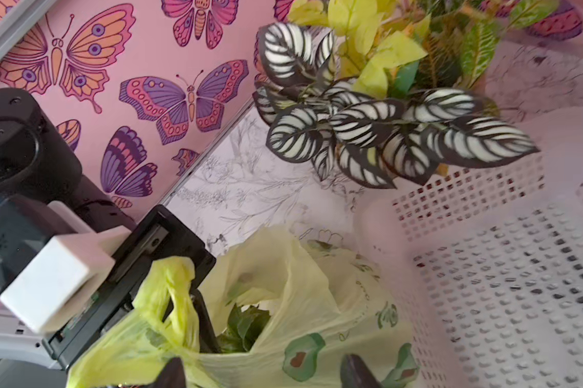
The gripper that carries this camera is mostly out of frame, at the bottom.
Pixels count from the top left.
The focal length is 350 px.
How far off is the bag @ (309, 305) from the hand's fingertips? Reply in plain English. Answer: Looks like 112 millimeters.
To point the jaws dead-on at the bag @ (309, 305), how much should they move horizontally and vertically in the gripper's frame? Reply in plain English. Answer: Move 27 millimeters to the right and 63 millimeters down.
